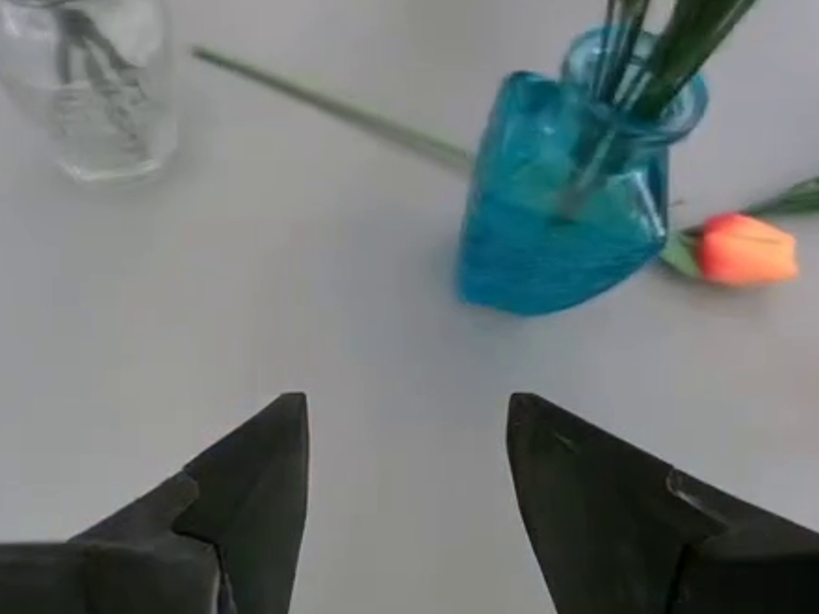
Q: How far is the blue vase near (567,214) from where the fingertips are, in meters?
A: ~0.126 meters
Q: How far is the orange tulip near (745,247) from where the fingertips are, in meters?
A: ~0.259 meters
